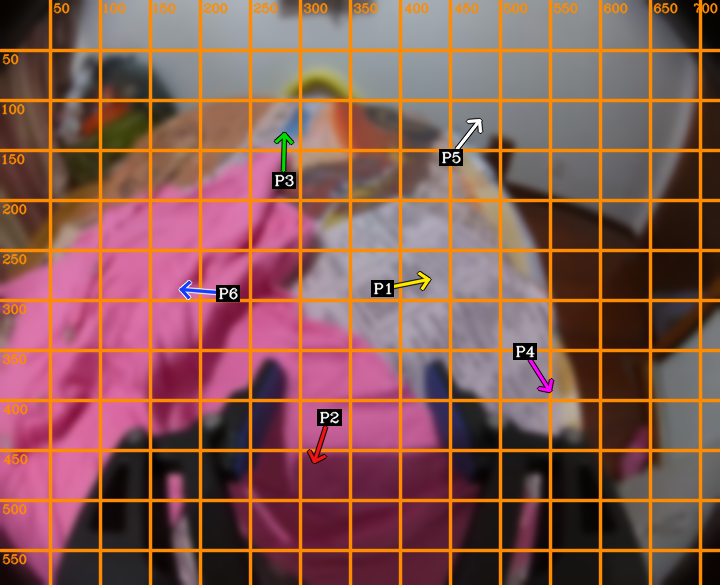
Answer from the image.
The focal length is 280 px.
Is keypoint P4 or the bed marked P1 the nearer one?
keypoint P4
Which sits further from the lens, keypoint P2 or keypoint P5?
keypoint P5
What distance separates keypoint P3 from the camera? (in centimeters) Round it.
41
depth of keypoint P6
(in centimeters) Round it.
14
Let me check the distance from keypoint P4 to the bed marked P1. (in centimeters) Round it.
9
